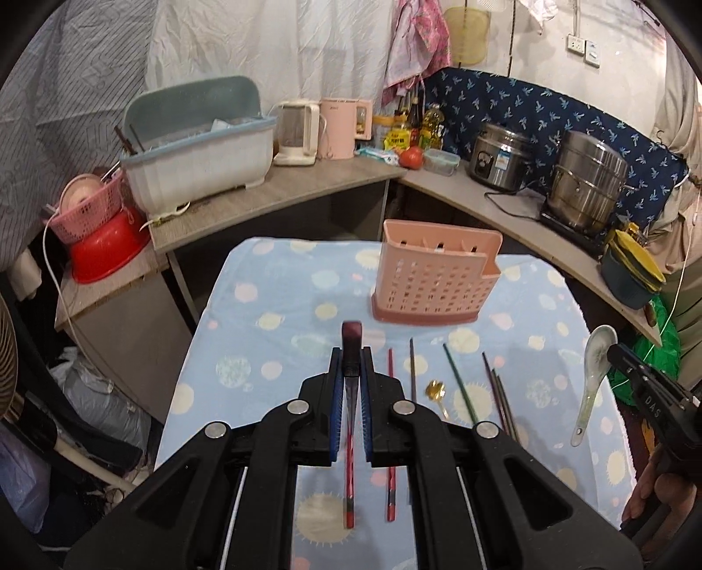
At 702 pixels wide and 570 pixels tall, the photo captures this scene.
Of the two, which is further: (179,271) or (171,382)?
(171,382)

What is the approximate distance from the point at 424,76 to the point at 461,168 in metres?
0.582

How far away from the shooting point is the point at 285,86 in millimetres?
756

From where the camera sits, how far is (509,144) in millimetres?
806

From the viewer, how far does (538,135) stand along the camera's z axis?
88.0cm

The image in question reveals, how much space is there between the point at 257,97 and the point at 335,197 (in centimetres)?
60.3

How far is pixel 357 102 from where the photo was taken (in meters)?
0.804

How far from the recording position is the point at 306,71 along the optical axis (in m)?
0.791

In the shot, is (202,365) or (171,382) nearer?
(202,365)

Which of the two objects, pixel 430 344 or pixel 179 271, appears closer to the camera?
pixel 430 344

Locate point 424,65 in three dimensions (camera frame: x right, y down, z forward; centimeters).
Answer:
(37.5, -112.6, 100.6)

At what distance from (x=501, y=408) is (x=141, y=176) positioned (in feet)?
2.603

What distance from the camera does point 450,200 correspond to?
0.794 metres

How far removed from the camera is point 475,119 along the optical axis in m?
1.084

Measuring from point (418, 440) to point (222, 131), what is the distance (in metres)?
0.652

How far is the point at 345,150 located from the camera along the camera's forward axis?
2.973 ft

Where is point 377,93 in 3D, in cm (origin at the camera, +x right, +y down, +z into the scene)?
(12.3, -91.3, 104.9)

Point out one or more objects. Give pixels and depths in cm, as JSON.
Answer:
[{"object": "counter", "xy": [272, 307], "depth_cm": 42.7}]
